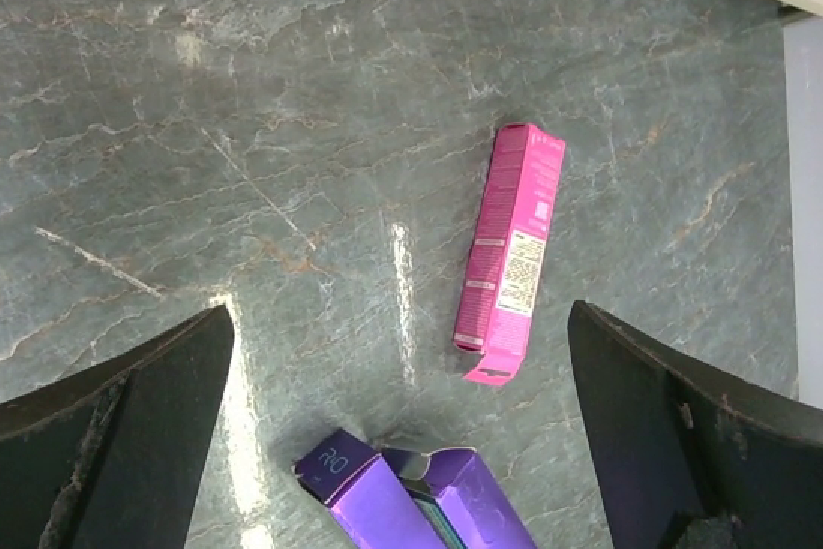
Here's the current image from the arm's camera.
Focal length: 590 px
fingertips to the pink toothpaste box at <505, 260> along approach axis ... 0.162 meters
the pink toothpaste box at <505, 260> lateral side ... right
